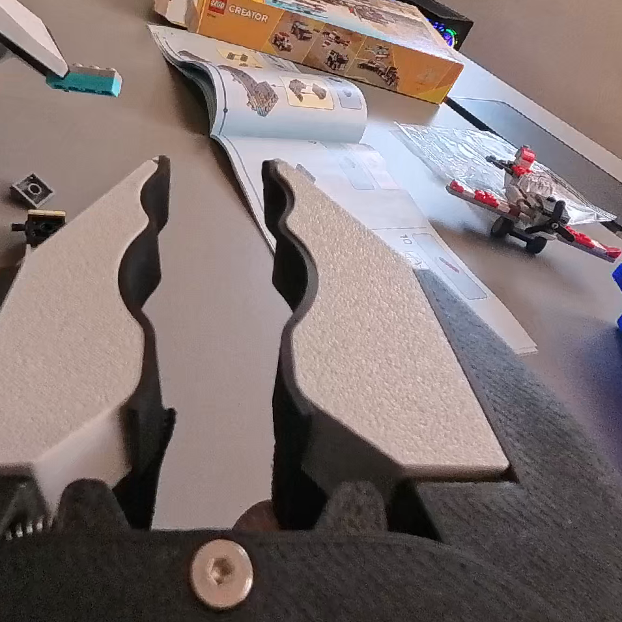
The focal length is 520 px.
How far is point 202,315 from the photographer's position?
0.235 m

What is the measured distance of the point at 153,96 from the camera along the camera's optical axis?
13.64 inches

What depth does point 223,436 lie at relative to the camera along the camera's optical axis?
0.202 m

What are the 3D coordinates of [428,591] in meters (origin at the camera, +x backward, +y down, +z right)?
(-0.058, 0.025, 0.010)

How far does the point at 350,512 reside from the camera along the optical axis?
0.216 ft

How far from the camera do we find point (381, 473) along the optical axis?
0.072m

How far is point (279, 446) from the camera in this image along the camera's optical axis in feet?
0.662

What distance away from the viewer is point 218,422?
20.5cm

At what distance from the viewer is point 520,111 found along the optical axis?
2.016 ft

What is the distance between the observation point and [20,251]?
0.214 metres
